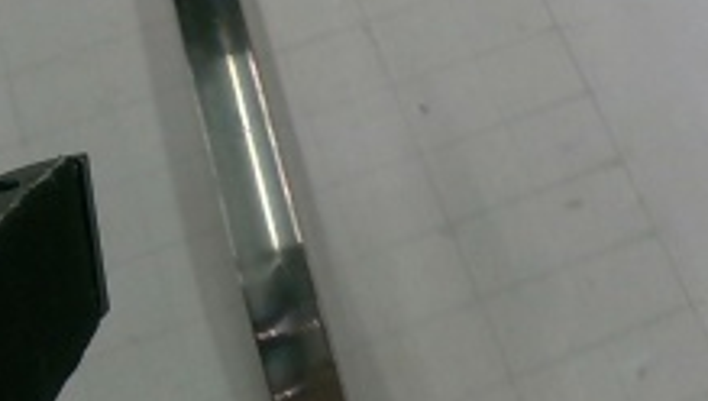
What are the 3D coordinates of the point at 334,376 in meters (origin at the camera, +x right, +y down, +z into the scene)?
(-0.004, 0.041, 0.167)

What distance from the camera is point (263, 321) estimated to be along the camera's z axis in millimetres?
169

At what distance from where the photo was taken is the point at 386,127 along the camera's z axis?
180 millimetres

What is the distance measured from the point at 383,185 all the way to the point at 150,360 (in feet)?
0.23

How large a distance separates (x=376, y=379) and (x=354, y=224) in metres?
0.04

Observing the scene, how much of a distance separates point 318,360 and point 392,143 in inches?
2.21

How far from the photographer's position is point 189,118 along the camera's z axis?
0.18m

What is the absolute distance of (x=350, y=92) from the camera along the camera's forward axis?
0.598ft

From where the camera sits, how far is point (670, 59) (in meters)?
0.18

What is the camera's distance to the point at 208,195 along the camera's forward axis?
178 mm

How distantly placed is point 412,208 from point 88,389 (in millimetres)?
88

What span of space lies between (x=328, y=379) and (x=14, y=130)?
102mm

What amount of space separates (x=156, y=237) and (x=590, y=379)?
0.11 metres

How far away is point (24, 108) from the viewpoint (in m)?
0.18

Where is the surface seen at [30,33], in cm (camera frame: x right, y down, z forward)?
(-8.7, -4.5, 18.7)

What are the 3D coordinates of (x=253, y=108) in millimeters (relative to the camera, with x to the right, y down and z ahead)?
(-26, -24, 182)

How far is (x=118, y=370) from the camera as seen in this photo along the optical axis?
17.0 centimetres

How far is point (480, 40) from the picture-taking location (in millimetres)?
185
